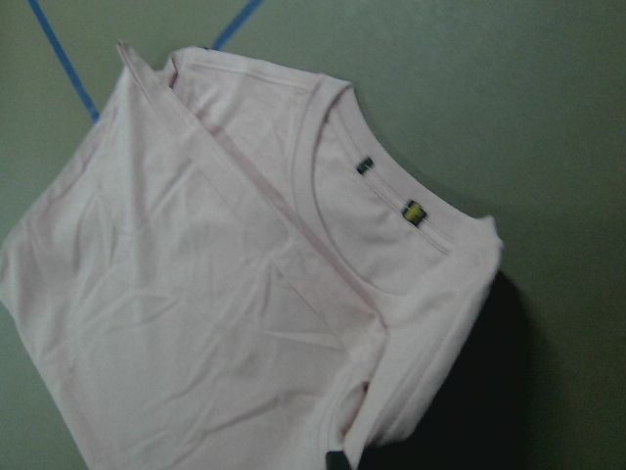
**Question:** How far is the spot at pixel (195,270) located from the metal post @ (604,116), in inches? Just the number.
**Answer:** No metal post in this image.

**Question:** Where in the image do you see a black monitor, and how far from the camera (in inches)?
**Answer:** Not in frame.

